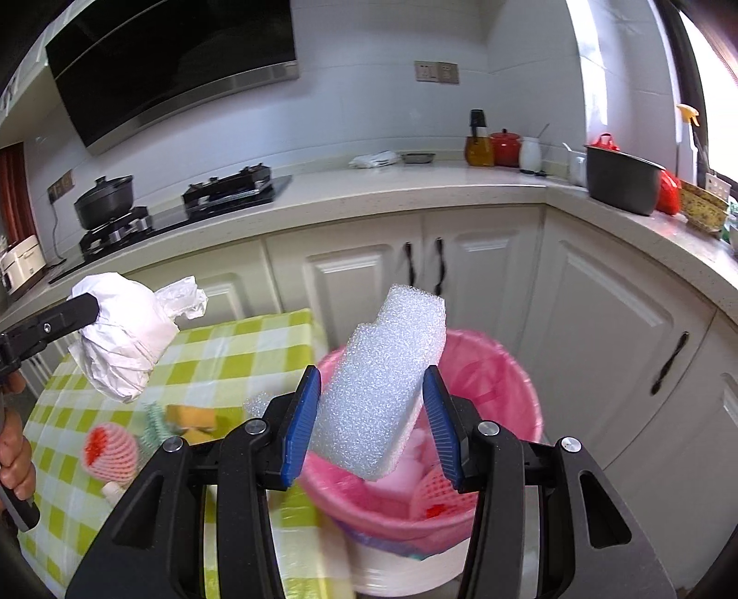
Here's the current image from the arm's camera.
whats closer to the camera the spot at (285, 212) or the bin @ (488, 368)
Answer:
The bin @ (488, 368), I think.
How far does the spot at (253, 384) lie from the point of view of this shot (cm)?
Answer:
The spot at (253, 384) sits about 37.7 cm away.
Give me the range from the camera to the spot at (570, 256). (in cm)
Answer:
The camera is 48.3 cm from the spot at (570, 256).
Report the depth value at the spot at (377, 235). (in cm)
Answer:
Roughly 51.1 cm.
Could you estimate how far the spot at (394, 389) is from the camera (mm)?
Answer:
Looks like 104 mm.
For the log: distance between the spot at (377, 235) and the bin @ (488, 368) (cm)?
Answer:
That's roughly 31.5 cm.
